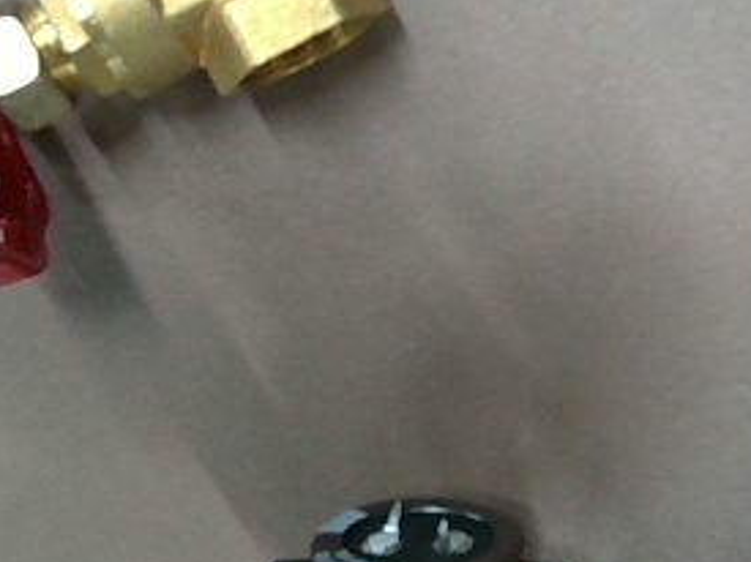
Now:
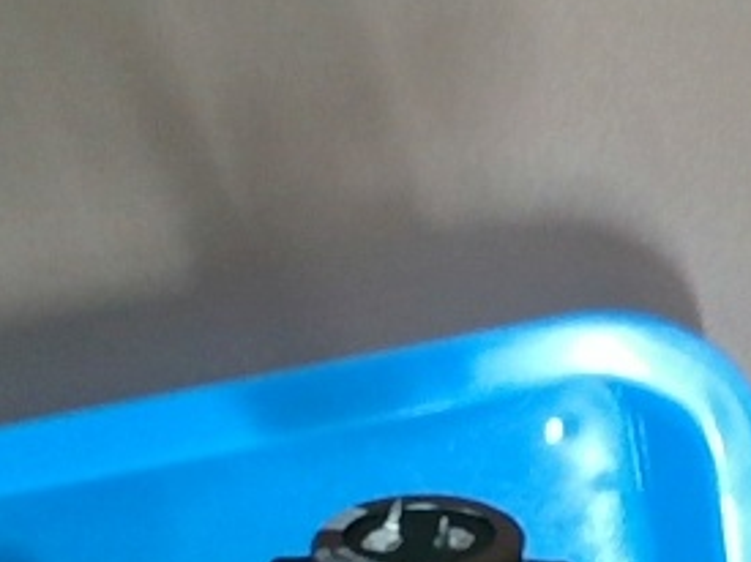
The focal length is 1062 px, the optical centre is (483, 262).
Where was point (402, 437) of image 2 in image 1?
out of view
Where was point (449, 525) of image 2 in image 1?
on the gripper
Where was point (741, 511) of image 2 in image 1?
out of view
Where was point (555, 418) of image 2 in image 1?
out of view
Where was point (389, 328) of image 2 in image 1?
out of view
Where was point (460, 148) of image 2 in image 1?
out of view
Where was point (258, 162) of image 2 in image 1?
out of view
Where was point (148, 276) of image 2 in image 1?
out of view
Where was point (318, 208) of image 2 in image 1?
out of view
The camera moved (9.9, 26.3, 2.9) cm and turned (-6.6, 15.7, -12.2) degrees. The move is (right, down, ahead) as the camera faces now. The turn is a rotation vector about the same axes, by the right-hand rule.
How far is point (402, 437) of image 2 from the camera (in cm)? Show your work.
Same point in image 1: out of view, so can't triangulate
Depth by eye ≈ 23.5 cm
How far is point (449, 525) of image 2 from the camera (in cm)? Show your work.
Same point in image 1: it moves with the camera, so can't triangulate
Depth by eye ≈ 15.3 cm
